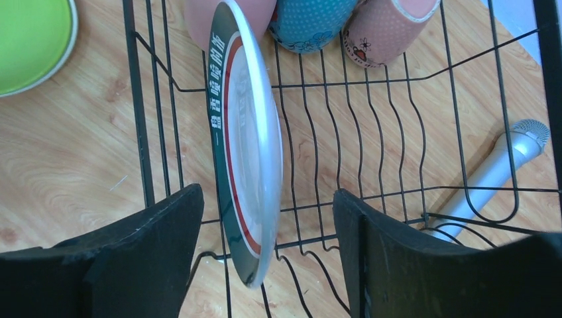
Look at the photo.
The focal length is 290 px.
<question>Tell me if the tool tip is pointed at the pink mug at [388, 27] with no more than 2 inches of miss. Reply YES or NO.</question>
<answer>NO.</answer>
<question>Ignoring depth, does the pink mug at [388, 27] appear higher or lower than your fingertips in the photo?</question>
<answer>The pink mug at [388, 27] is higher in the photo.</answer>
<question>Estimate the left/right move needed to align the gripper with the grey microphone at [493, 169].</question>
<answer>11.0 inches to the right.</answer>
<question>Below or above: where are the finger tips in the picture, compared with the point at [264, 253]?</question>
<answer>In the picture, the finger tips are above the point at [264, 253].</answer>
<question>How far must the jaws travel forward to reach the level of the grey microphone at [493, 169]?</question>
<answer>That'd be 5.4 inches.</answer>
